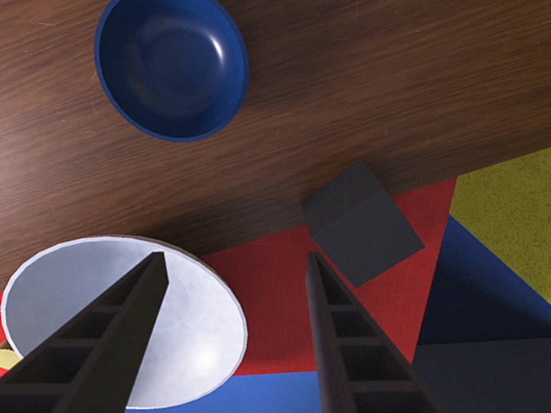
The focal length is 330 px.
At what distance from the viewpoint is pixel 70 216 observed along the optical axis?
0.885 ft

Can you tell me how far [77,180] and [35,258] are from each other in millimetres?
64

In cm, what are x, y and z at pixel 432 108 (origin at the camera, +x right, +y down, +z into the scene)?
(11.7, -7.3, 24.6)

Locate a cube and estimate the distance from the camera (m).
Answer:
[359, 225], 0.220 m

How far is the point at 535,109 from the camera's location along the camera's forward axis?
25.0 centimetres

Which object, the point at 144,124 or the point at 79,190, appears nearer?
the point at 144,124

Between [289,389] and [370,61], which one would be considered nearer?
[370,61]

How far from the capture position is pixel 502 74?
23.7cm

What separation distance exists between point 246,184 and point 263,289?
4.34 inches

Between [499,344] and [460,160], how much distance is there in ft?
4.44

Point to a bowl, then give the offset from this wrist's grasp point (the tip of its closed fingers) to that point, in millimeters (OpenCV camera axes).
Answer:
(171, 66), offset (-57, -113, 114)

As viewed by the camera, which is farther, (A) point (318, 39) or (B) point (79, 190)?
(B) point (79, 190)

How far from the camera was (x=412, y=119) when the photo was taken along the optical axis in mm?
248

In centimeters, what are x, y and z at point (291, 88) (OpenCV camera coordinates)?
(1.2, -8.4, 23.4)

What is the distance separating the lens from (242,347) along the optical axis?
0.28m

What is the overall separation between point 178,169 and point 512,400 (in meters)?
1.35

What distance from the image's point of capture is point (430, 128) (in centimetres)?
25.2

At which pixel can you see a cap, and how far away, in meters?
(8, 356), 0.321 meters

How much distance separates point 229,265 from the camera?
30.2cm

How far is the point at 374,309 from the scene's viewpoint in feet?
1.10
